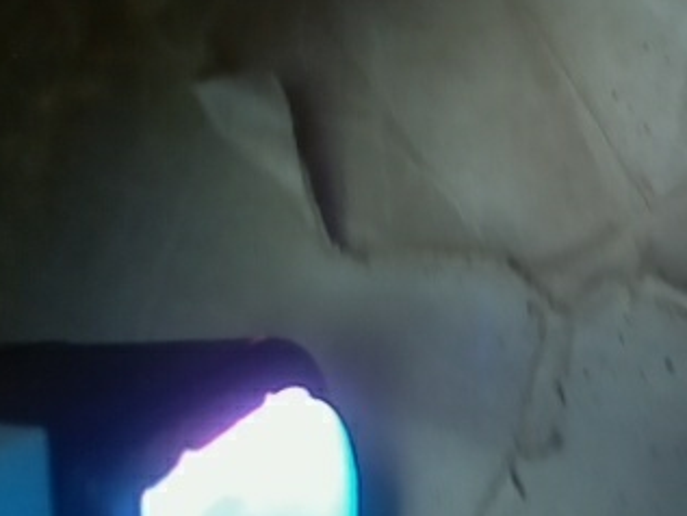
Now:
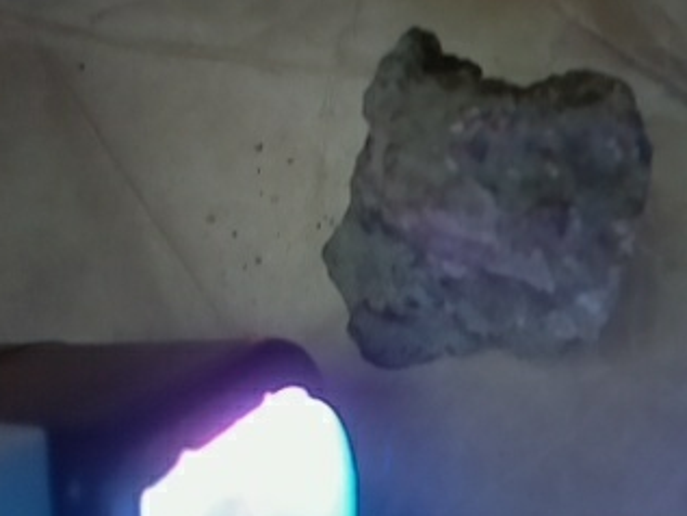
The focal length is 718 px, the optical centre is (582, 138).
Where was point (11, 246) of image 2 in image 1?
[487, 105]
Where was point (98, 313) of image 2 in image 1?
[545, 156]
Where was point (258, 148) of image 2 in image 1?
[645, 48]
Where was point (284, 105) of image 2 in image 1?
[664, 17]
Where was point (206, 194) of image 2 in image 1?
[611, 78]
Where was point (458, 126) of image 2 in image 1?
out of view
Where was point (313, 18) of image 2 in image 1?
out of view
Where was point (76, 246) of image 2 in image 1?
[529, 108]
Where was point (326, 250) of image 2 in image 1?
out of view
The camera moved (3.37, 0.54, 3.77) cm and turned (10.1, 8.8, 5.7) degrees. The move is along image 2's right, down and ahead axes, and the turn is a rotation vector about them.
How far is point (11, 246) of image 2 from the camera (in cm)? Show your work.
Same point in image 1: (487, 105)
Lens distortion: too large to triangulate
Depth by eye ~ 8.1 cm
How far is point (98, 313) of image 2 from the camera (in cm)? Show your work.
Same point in image 1: (545, 156)
Lens distortion: too large to triangulate
Depth by eye ~ 8.1 cm
